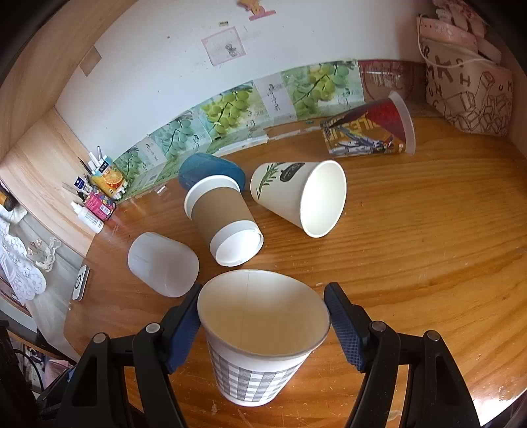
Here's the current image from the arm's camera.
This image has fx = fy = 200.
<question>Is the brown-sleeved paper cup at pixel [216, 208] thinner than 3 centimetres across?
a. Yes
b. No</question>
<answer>b</answer>
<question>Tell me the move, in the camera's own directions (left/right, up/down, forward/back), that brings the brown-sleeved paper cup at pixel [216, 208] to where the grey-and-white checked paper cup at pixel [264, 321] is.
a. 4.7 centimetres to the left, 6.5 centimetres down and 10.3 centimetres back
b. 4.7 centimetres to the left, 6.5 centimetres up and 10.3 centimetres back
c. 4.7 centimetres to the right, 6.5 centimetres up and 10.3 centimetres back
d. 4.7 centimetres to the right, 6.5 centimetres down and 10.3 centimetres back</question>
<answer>d</answer>
